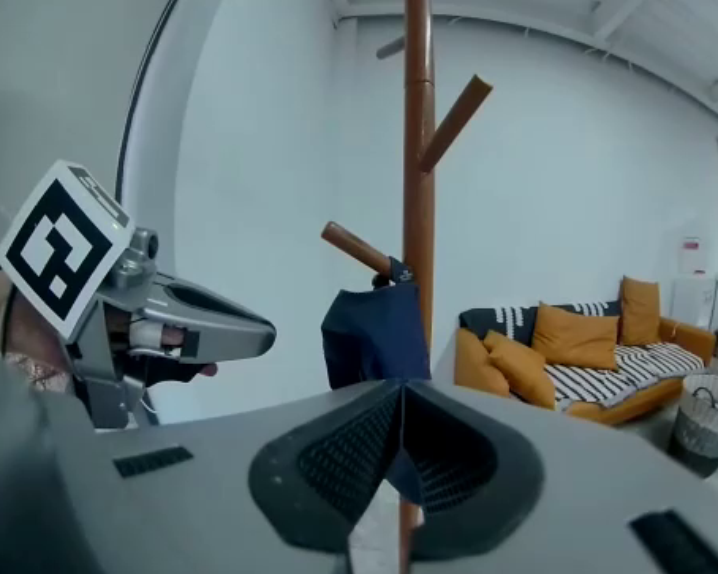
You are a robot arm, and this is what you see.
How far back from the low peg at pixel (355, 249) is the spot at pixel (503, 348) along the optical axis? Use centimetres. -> approx. 75.8 cm
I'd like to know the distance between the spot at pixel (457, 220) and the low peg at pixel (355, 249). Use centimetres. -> approx. 135.6 cm
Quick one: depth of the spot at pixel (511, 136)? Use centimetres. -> approx. 117.3 cm
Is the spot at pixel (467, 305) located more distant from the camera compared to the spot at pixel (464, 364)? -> yes
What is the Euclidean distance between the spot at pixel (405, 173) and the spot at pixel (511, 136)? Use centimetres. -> approx. 159.2 cm
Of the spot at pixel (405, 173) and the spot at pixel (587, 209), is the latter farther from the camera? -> yes
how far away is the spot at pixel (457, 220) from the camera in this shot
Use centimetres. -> approx. 135.4 cm
